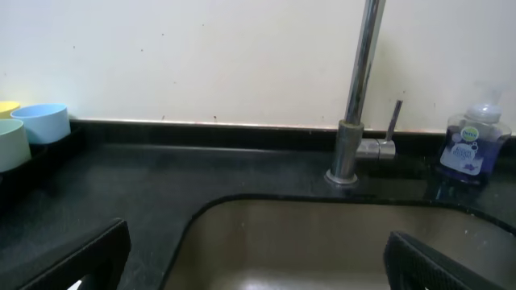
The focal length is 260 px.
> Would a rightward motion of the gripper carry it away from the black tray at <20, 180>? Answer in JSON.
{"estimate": true}
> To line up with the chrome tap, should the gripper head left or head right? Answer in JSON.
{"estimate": "right"}
